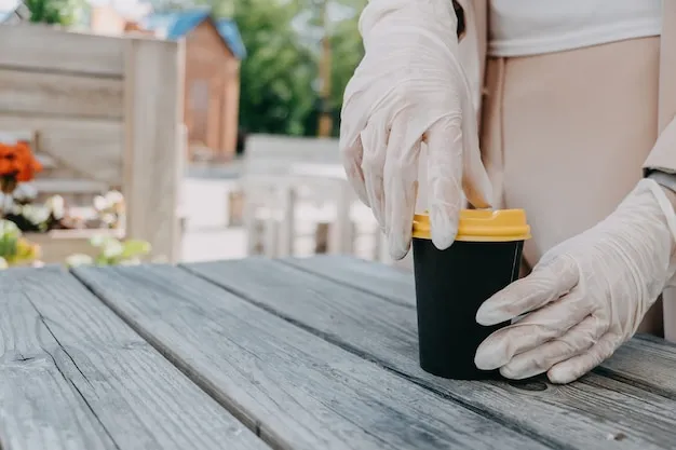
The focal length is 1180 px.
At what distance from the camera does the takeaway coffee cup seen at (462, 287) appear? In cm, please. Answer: 82.0 cm
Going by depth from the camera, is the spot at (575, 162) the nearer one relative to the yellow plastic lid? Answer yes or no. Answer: no
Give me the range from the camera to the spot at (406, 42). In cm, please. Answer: 98.3 cm
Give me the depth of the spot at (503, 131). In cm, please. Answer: 118.9 cm
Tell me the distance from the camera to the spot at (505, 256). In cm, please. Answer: 82.4 cm
